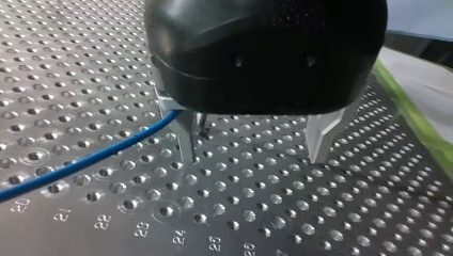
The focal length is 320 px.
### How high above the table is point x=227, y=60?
11.7 centimeters

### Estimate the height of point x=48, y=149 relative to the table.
0.0 centimeters

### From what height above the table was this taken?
14.8 centimeters

